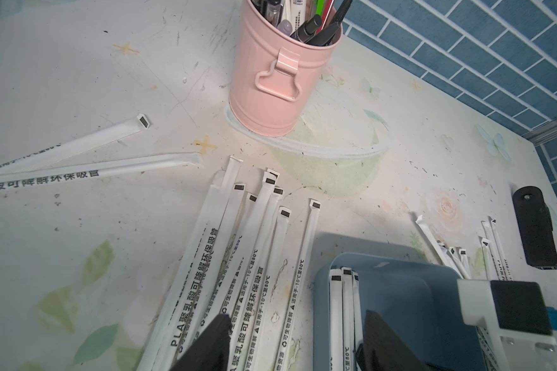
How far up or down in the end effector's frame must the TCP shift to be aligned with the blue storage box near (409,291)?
down 13.3 cm

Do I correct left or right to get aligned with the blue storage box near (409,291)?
right

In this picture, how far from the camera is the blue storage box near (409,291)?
26.6 cm

